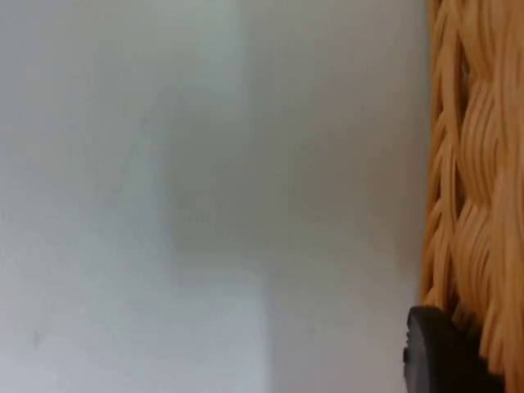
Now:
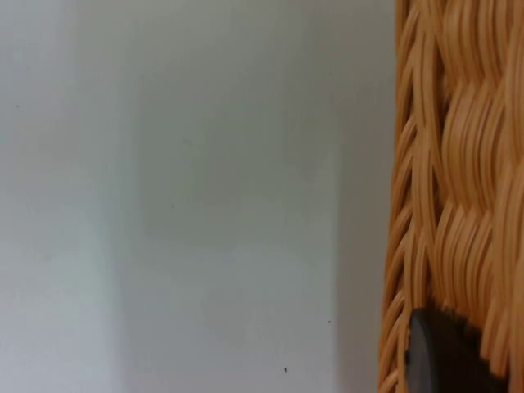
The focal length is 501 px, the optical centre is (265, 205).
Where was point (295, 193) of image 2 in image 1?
out of view
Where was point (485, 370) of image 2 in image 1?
on the gripper
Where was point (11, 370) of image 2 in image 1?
out of view
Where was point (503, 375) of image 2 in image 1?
on the gripper
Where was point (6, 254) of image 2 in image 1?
out of view
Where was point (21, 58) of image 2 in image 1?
out of view
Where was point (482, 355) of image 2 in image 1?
on the gripper
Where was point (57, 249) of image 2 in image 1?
out of view
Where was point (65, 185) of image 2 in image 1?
out of view
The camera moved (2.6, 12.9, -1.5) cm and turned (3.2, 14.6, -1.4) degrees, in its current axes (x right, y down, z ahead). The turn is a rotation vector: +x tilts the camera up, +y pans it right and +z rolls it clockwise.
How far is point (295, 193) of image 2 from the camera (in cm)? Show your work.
Match in image 1: out of view, so can't triangulate
Depth by eye ≈ 21.7 cm
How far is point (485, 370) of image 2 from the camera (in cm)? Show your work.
Match in image 1: it moves with the camera, so can't triangulate
Depth by eye ≈ 11.2 cm
